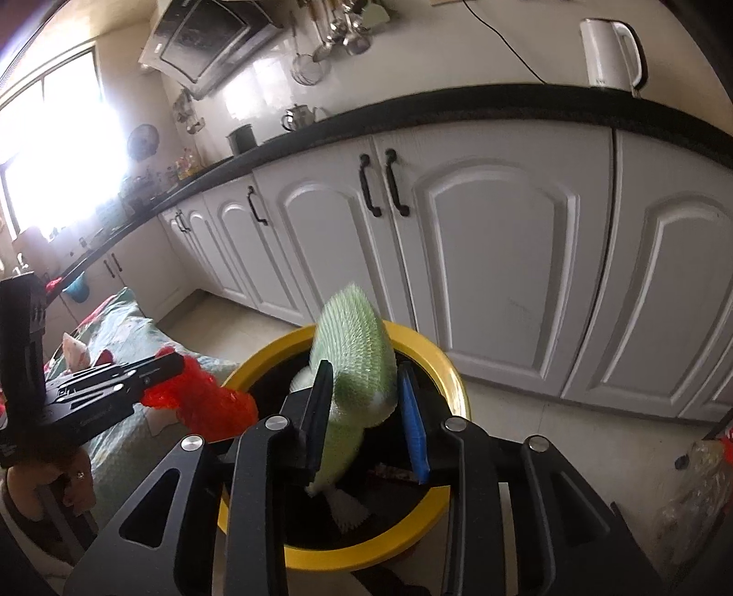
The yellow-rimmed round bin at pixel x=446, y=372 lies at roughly 0.24 m from the camera.
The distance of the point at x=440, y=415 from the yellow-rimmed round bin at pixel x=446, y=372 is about 0.16 m.
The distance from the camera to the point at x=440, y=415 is 0.09 m.
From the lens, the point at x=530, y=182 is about 0.33 m away.
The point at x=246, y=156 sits 0.61 m from the camera.
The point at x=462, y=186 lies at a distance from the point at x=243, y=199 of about 0.64 m.
